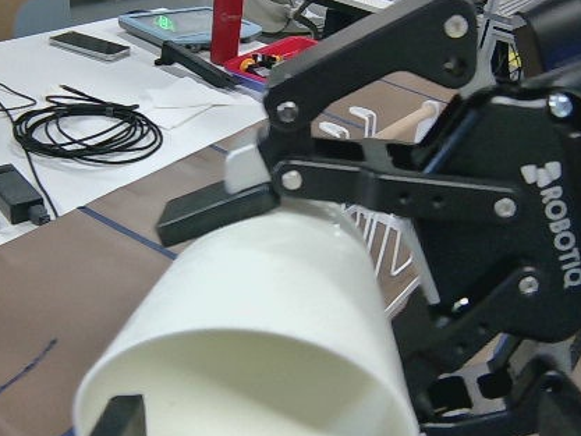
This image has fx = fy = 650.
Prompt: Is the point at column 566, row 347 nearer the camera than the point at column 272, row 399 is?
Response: no

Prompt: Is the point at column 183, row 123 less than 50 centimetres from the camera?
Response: no

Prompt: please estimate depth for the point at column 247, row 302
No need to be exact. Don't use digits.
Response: fourteen centimetres

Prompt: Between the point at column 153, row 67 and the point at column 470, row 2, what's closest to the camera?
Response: the point at column 470, row 2

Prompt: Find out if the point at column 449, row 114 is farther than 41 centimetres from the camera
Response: no

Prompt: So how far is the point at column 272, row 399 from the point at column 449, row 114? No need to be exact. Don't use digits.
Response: nine centimetres

